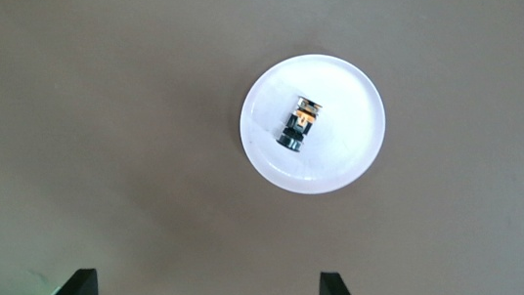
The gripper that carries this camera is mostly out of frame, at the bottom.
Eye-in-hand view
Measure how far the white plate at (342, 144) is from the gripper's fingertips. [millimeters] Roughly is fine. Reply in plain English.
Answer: approx 381 mm
